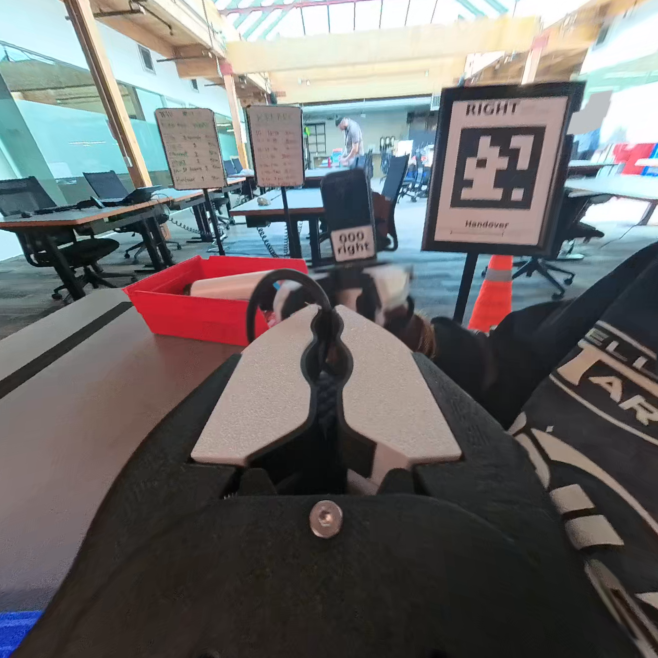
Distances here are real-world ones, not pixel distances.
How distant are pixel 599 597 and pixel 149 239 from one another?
3.660 metres

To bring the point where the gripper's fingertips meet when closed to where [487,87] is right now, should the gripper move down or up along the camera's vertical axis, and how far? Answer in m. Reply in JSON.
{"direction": "up", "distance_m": 0.446}

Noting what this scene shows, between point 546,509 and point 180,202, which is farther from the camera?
point 180,202

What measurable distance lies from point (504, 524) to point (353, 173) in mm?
254

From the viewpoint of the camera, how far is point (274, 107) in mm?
1232

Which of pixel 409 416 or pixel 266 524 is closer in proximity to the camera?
pixel 266 524

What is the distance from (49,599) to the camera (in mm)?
218

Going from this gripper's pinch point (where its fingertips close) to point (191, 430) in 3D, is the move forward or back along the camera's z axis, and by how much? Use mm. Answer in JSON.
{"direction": "back", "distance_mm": 74}

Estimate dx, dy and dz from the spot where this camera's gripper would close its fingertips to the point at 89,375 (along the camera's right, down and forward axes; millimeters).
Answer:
(-399, 87, 317)

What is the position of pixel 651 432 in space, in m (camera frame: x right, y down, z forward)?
(0.230, 0.074, 0.197)

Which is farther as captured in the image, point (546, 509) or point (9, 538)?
point (9, 538)

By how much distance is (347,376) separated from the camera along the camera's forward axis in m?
0.097

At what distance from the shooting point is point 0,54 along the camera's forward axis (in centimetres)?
349.6

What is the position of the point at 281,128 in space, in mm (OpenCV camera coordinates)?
(-218, -929, 1275)

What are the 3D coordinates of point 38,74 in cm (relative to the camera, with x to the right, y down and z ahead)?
(-406.5, -357.0, 386.8)

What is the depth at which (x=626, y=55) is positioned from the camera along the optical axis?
4.033 m

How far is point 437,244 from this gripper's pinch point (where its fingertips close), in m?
0.528

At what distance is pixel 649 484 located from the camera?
18.3 cm

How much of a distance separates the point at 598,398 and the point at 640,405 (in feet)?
0.085

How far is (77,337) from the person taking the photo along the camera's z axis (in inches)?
22.39

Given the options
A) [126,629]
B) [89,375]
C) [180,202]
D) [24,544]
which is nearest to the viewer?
[126,629]

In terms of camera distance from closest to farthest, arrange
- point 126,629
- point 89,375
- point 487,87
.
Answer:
point 126,629 → point 89,375 → point 487,87

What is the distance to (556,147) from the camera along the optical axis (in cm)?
51.6

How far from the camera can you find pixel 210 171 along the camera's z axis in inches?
53.56

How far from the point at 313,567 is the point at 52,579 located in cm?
33.8

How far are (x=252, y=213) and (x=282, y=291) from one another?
1.754 m

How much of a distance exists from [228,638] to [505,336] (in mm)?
403
